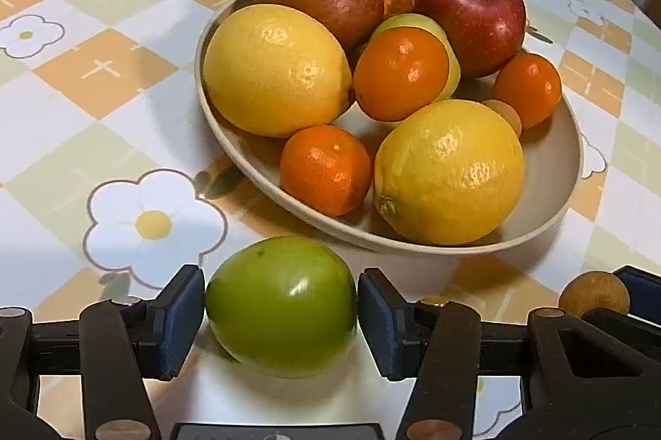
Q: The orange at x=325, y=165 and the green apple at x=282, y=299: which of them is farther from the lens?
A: the orange
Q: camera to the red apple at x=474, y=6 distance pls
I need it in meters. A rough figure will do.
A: 0.25 meters
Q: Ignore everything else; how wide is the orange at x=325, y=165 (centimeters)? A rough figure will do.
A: 4 centimeters
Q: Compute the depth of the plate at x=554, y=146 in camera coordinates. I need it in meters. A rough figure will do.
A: 0.25 meters
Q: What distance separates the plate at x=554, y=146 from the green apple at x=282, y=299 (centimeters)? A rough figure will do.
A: 18 centimeters
